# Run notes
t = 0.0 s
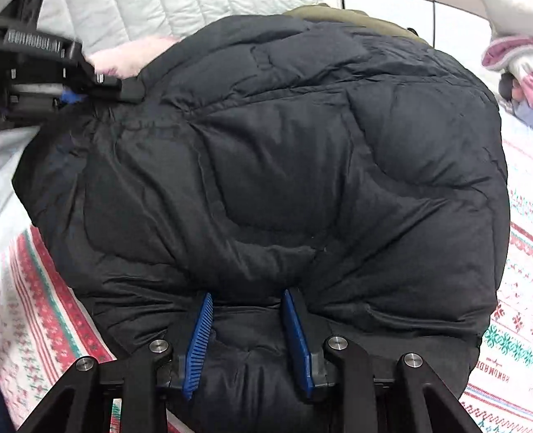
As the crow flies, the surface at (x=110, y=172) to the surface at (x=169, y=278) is 59 millimeters.
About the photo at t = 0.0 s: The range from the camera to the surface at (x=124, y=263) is 99 millimeters.
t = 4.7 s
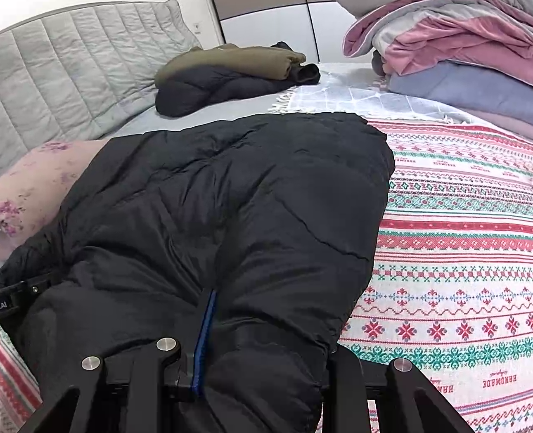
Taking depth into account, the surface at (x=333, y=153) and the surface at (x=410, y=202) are 192 millimeters apart.
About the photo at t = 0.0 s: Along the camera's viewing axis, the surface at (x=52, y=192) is 107 millimeters out.
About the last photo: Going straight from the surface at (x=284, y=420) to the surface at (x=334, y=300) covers 49 millimeters.
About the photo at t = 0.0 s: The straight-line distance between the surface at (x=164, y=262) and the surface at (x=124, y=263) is 20 millimeters.
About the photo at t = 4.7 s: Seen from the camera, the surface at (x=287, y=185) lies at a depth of 131 millimeters.
